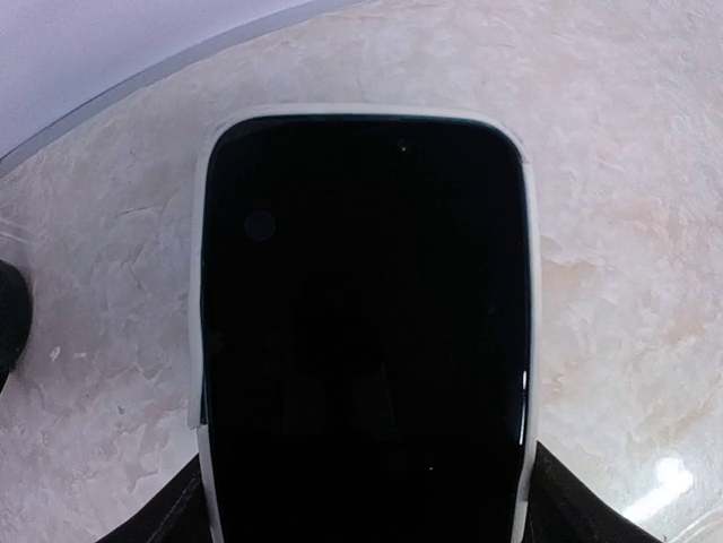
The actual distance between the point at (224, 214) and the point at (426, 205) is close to 4.1 centimeters.
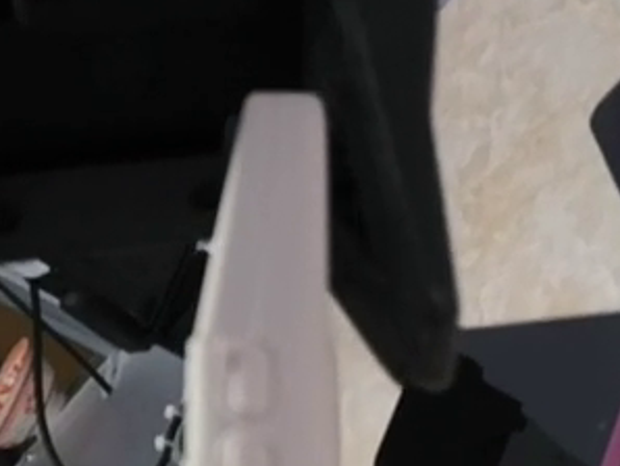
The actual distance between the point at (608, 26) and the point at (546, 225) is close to 10.9 centimeters.
